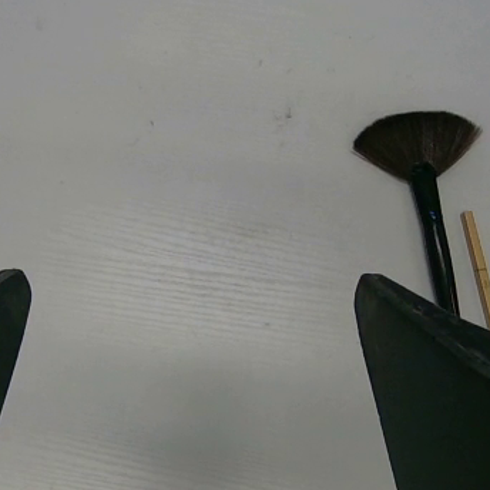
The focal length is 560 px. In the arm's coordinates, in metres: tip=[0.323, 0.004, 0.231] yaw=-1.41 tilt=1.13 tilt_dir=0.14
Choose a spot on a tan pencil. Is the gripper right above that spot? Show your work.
Tan pencil: at (489, 302)
Going straight down, the gripper lands at: (193, 326)
Error right in the picture ≈ 0.192 m
Error up in the picture ≈ 0.015 m
Picture right, in the arm's axes = (cos(yaw), sin(yaw)) = (cos(-1.41), sin(-1.41)) = (0.160, -0.987)
Picture up, in the arm's axes = (-sin(yaw), cos(yaw)) = (0.987, 0.160)
Move = error right · picture right + error up · picture up = 0.192 · (0.160, -0.987) + 0.015 · (0.987, 0.160) = (0.046, -0.187) m
New position = tip + move = (0.323, 0.004) + (0.046, -0.187) = (0.369, -0.183) m
Distance to move = √(0.046² + (-0.187)²) = 0.193 m
Lined up (within 0.02 m)? 0.193 ≥ 0.02, so no
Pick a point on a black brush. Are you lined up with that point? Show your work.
Black brush: at (415, 146)
Going straight down, the gripper lands at: (193, 326)
Error right in the picture ≈ 0.148 m
Error up in the picture ≈ 0.119 m
Picture right, in the arm's axes = (cos(yaw), sin(yaw)) = (cos(-1.41), sin(-1.41)) = (0.160, -0.987)
Picture up, in the arm's axes = (-sin(yaw), cos(yaw)) = (0.987, 0.160)
Move = error right · picture right + error up · picture up = 0.148 · (0.160, -0.987) + 0.119 · (0.987, 0.160) = (0.141, -0.127) m
New position = tip + move = (0.323, 0.004) + (0.141, -0.127) = (0.464, -0.123) m
Distance to move = √(0.141² + (-0.127)²) = 0.190 m
Lined up (within 0.02 m)? 0.190 ≥ 0.02, so no
